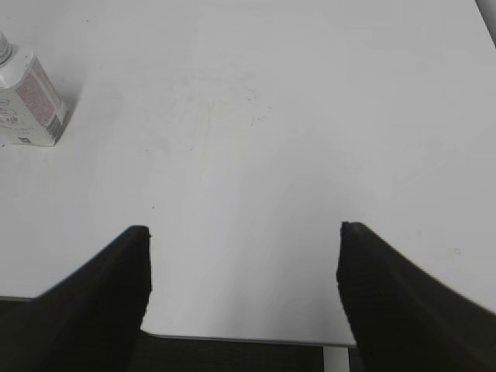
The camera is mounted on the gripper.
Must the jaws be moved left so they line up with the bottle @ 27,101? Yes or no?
yes
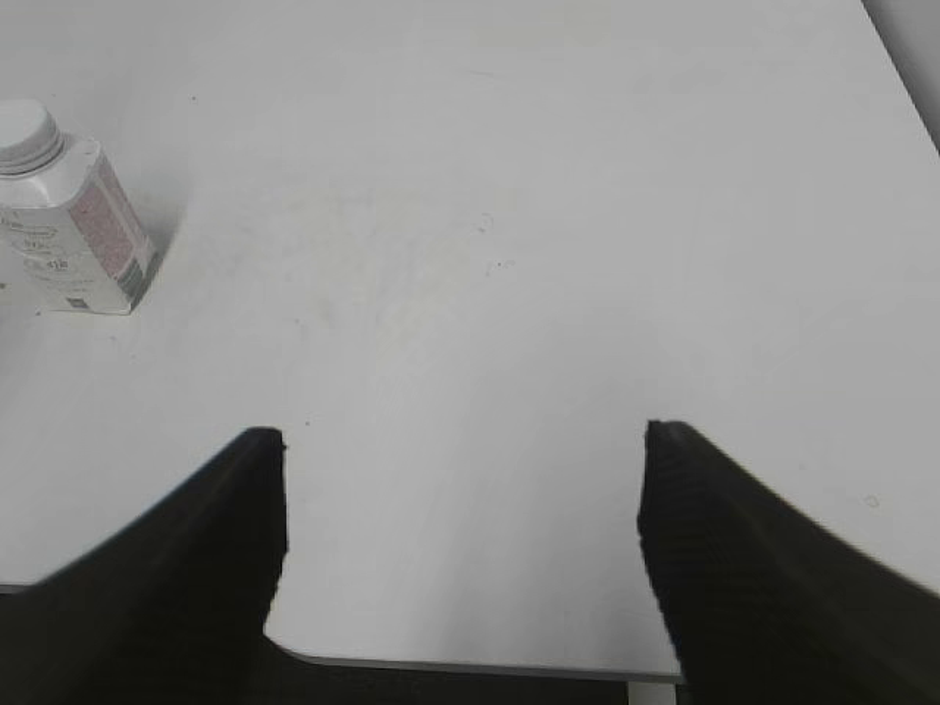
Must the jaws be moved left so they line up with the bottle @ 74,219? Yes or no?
yes
